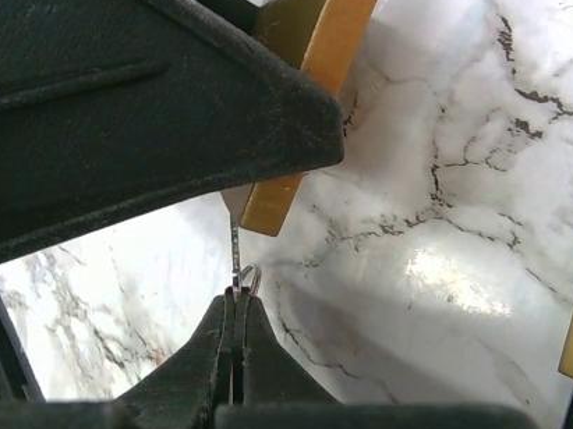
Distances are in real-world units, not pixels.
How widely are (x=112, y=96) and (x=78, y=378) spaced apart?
8.03 inches

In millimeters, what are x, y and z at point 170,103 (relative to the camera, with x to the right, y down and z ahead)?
(-20, -19, 92)

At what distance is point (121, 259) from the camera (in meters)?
0.23

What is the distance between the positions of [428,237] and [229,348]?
0.06m

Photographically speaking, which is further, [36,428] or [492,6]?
[492,6]

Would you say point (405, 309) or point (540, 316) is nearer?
point (540, 316)

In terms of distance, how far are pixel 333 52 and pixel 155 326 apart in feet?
0.48

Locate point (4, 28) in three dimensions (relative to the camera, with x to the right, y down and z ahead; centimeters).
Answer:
(-4.2, -2.8, 8.1)

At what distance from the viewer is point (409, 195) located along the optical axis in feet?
0.45

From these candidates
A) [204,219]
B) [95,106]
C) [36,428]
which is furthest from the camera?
[204,219]

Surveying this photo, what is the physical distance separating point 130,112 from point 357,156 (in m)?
0.07

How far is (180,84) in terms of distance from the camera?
9.1 cm

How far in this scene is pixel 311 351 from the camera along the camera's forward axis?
0.16 metres

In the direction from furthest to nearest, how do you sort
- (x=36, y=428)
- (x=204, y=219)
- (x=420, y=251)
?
(x=204, y=219)
(x=420, y=251)
(x=36, y=428)

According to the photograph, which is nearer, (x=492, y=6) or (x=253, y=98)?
(x=253, y=98)

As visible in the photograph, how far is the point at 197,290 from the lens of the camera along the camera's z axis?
19.4cm

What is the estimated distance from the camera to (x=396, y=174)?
14.1 centimetres

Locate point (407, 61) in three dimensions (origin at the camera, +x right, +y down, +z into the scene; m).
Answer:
(0.030, -0.038, 0.141)

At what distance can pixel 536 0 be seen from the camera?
0.394 feet

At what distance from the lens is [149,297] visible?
0.706 feet

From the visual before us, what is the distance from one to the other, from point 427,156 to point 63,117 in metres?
0.09

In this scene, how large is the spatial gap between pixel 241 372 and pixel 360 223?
66mm

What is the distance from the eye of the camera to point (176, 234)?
0.21 metres
